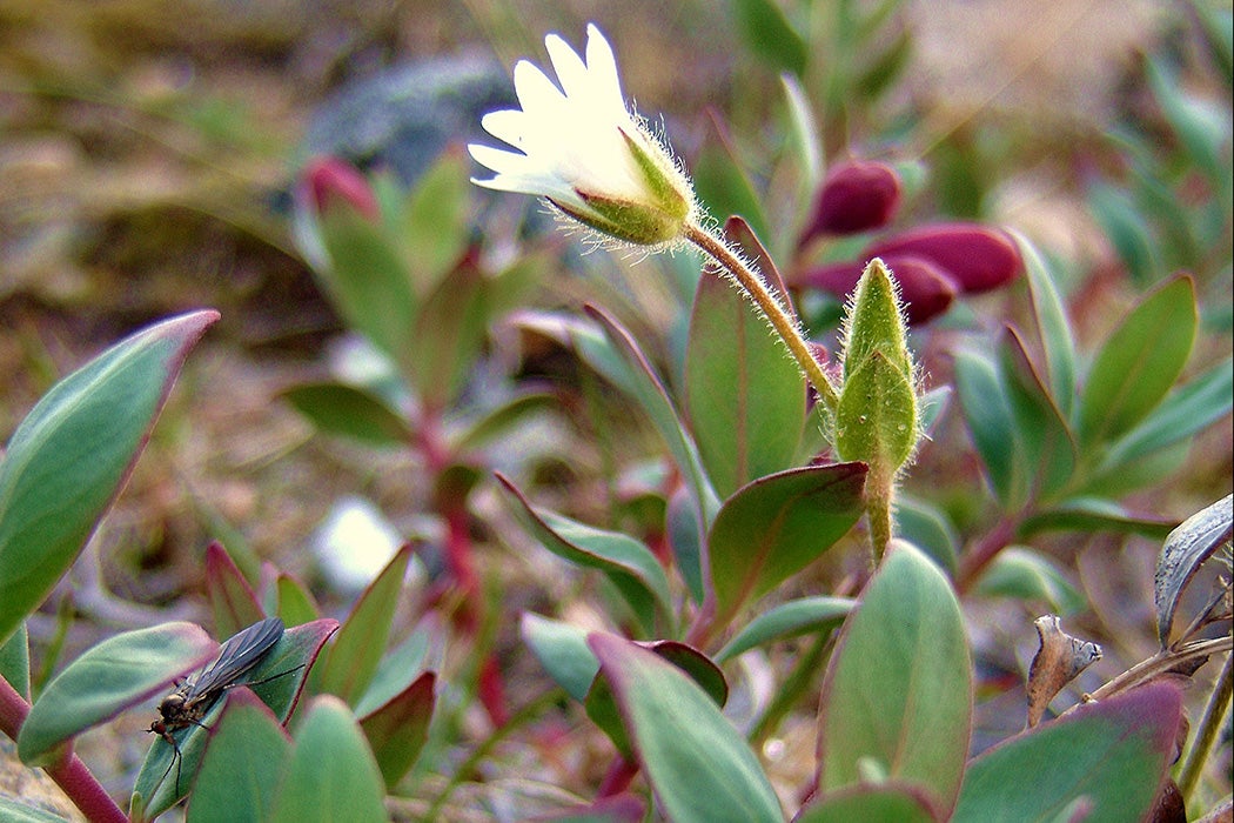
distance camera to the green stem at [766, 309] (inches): 5
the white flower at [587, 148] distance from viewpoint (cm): 13
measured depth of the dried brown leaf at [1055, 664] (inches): 5
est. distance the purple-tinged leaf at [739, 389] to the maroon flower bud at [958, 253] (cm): 4
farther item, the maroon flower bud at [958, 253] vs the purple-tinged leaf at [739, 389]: maroon flower bud
